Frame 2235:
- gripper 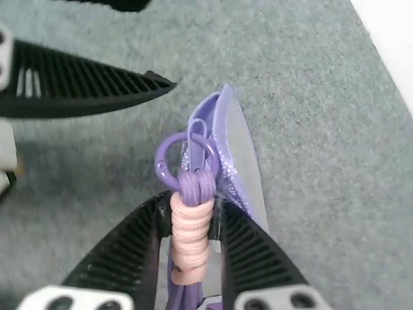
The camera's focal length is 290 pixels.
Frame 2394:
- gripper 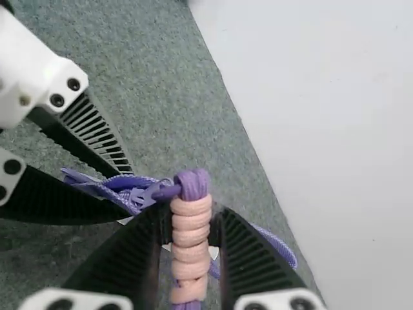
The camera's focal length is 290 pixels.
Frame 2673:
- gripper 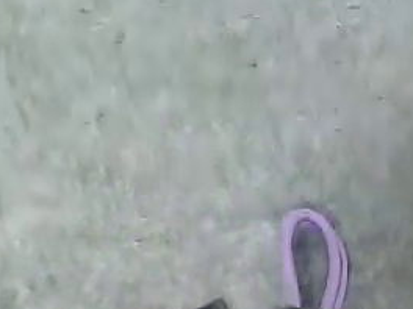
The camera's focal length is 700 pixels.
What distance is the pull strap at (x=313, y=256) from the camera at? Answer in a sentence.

The z-distance from the camera to the pull strap at (x=313, y=256) is 30.2 cm.

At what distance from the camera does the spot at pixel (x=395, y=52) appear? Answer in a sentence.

The z-distance from the camera to the spot at pixel (x=395, y=52) is 34.2 cm.

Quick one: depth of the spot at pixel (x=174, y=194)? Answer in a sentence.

The spot at pixel (x=174, y=194) is at a depth of 32.3 cm.

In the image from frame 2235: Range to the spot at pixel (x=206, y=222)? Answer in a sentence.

Looking through the camera, the spot at pixel (x=206, y=222) is about 10.9 cm away.

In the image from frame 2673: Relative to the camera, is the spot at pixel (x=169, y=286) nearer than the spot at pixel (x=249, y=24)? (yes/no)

Yes.

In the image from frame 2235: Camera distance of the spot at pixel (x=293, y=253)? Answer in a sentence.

From the lens, the spot at pixel (x=293, y=253) is about 32.9 cm away.

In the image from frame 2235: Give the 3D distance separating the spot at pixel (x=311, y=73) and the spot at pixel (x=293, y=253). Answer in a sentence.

The spot at pixel (x=293, y=253) lies at a distance from the spot at pixel (x=311, y=73) of about 22.7 cm.

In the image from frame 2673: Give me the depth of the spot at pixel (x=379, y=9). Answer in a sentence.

The range from the camera to the spot at pixel (x=379, y=9) is 35.3 cm.

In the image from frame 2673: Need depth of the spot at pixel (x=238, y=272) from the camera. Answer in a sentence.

The spot at pixel (x=238, y=272) sits 30.3 cm from the camera.

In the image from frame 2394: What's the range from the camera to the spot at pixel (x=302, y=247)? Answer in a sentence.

Seen from the camera, the spot at pixel (x=302, y=247) lies at a depth of 55.4 cm.

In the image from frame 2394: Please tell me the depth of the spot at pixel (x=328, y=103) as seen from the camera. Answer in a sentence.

The z-distance from the camera to the spot at pixel (x=328, y=103) is 48.5 cm.

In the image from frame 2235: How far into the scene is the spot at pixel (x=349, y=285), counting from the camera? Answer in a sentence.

The estimated depth of the spot at pixel (x=349, y=285) from the camera is 34.4 cm.

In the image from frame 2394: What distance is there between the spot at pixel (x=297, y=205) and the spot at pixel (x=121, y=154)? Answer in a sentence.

The estimated distance from the spot at pixel (x=121, y=154) to the spot at pixel (x=297, y=205) is 44.3 cm.

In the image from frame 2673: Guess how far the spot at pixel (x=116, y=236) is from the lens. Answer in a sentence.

Seen from the camera, the spot at pixel (x=116, y=236) lies at a depth of 31.7 cm.

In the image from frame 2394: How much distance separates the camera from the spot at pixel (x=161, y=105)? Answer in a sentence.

The distance between the camera and the spot at pixel (x=161, y=105) comes out to 44.6 cm.

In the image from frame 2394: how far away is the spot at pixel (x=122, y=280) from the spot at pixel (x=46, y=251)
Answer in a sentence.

The estimated distance from the spot at pixel (x=122, y=280) to the spot at pixel (x=46, y=251) is 23.3 cm.

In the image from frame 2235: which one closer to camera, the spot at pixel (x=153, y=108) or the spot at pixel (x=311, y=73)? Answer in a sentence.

For the spot at pixel (x=153, y=108) versus the spot at pixel (x=311, y=73), closer to the camera is the spot at pixel (x=153, y=108).

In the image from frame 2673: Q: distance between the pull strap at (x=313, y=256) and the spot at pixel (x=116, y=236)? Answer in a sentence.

The distance from the pull strap at (x=313, y=256) to the spot at pixel (x=116, y=236) is 8.7 cm.

